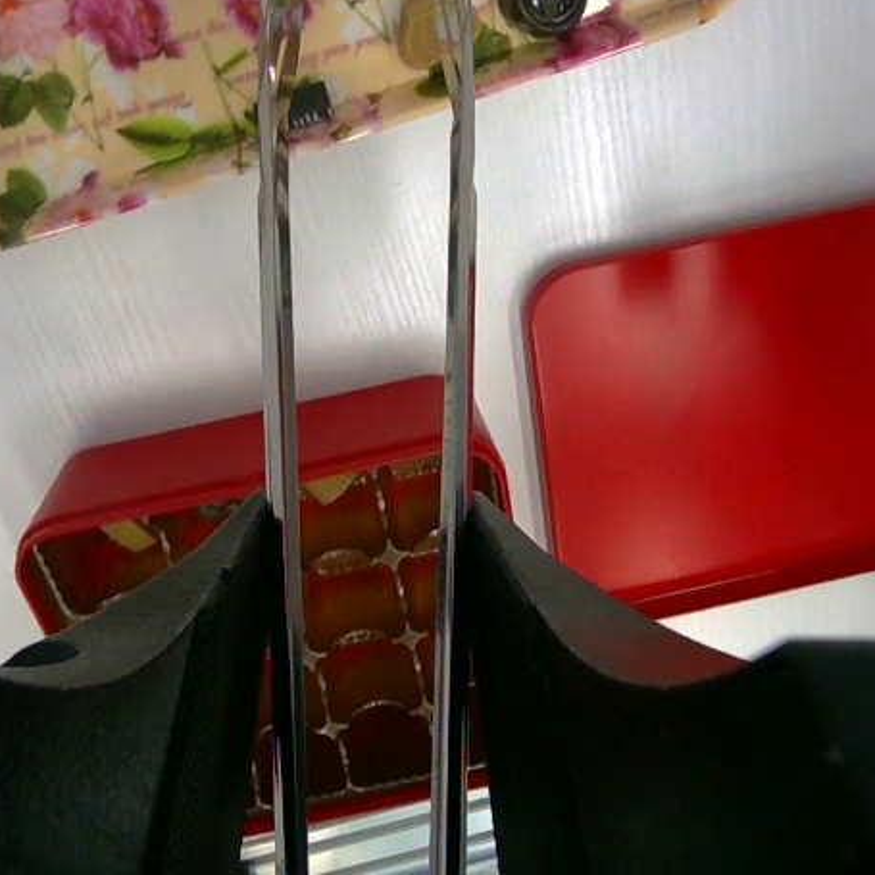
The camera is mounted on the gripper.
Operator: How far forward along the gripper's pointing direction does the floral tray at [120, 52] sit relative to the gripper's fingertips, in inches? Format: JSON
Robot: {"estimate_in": 6.8}
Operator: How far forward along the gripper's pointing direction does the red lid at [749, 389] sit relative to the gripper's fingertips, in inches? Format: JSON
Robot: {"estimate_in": 5.4}
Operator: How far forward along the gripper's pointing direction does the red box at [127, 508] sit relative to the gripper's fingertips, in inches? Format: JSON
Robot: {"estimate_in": 2.6}
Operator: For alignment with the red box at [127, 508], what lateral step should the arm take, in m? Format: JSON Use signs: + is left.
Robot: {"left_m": 0.087}
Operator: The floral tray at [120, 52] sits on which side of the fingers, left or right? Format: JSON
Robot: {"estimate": "left"}
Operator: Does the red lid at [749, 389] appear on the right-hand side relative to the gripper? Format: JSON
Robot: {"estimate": true}
